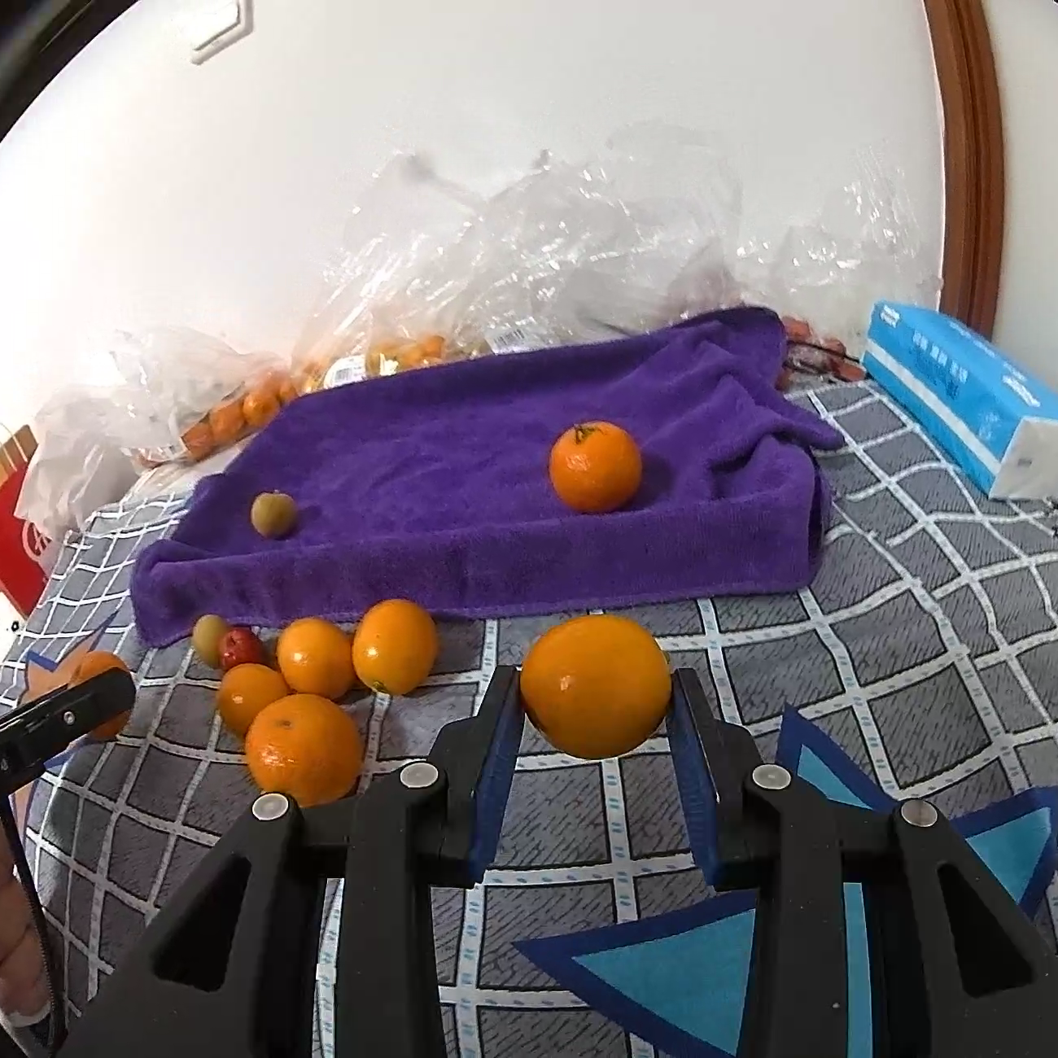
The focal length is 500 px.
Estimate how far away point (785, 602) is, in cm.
18.5
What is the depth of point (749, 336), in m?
0.332
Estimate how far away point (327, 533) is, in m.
0.249
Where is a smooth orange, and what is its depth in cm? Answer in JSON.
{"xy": [596, 685], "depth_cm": 10.3}
